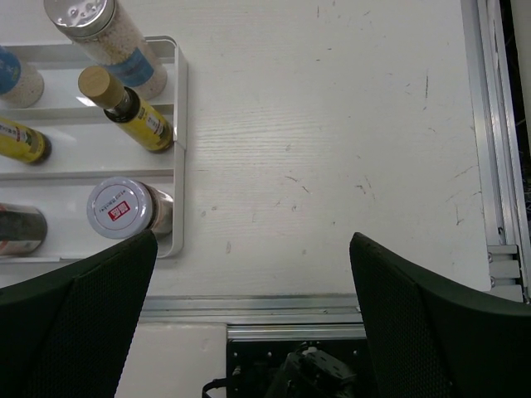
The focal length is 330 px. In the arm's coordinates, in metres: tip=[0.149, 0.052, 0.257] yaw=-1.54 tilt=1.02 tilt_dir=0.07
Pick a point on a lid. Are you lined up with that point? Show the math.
Lid: at (119, 205)
Spot straight below the gripper: (273, 243)
Offset right in the picture ≈ -0.144 m
Offset up in the picture ≈ 0.034 m
Picture right, in the arm's axes = (cos(yaw), sin(yaw)) = (cos(-1.54), sin(-1.54)) = (0.031, -1.000)
Picture up, in the arm's axes = (-sin(yaw), cos(yaw)) = (1.000, 0.031)
Move = offset right × picture right + offset up × picture up = -0.144 × (0.031, -1.000) + 0.034 × (1.000, 0.031) = (0.030, 0.145) m
Goal = tip + move = (0.149, 0.052) + (0.030, 0.145) = (0.179, 0.197) m
Length of the move = √(0.030² + 0.145²) = 0.148 m
Lined up (within 0.02 m)? 0.148 ≥ 0.02, so no
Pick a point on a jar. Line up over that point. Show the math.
Jar: at (98, 25)
Spot straight below the gripper: (273, 243)
Offset right in the picture ≈ -0.148 m
Offset up in the picture ≈ 0.188 m
Picture right, in the arm's axes = (cos(yaw), sin(yaw)) = (cos(-1.54), sin(-1.54)) = (0.031, -1.000)
Picture up, in the arm's axes = (-sin(yaw), cos(yaw)) = (1.000, 0.031)
Move = offset right × picture right + offset up × picture up = -0.148 × (0.031, -1.000) + 0.188 × (1.000, 0.031) = (0.183, 0.154) m
Goal = tip + move = (0.149, 0.052) + (0.183, 0.154) = (0.332, 0.206) m
Length of the move = √(0.183² + 0.154²) = 0.239 m
Already lined up (within 0.02 m)? 0.239 ≥ 0.02, so no
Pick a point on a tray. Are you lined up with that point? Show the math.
Tray: at (93, 151)
Spot straight below the gripper: (273, 243)
Offset right in the picture ≈ -0.232 m
Offset up in the picture ≈ 0.116 m
Picture right, in the arm's axes = (cos(yaw), sin(yaw)) = (cos(-1.54), sin(-1.54)) = (0.031, -1.000)
Picture up, in the arm's axes = (-sin(yaw), cos(yaw)) = (1.000, 0.031)
Move = offset right × picture right + offset up × picture up = -0.232 × (0.031, -1.000) + 0.116 × (1.000, 0.031) = (0.109, 0.236) m
Goal = tip + move = (0.149, 0.052) + (0.109, 0.236) = (0.258, 0.288) m
Length of the move = √(0.109² + 0.236²) = 0.260 m
Lined up (within 0.02 m)? 0.260 ≥ 0.02, so no
